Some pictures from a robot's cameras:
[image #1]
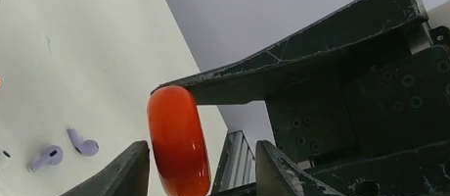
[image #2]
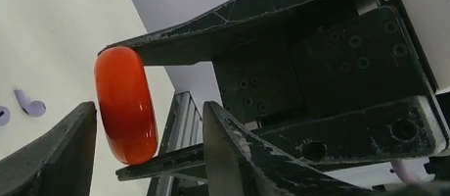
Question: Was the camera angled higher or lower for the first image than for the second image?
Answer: higher

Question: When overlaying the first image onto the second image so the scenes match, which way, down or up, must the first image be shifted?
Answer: up

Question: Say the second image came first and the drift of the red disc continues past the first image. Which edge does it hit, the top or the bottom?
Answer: the bottom

